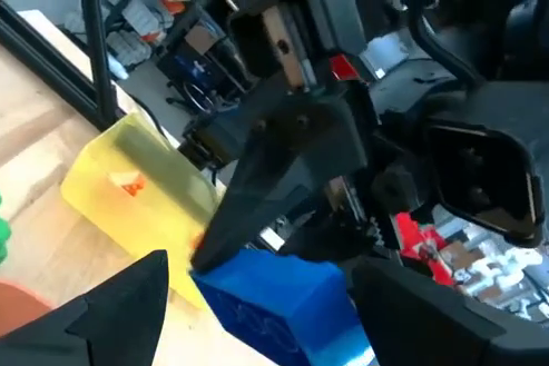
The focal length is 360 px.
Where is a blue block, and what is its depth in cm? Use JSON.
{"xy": [277, 298], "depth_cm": 9.9}
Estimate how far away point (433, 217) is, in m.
0.171
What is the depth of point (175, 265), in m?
0.417
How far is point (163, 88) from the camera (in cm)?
291.7
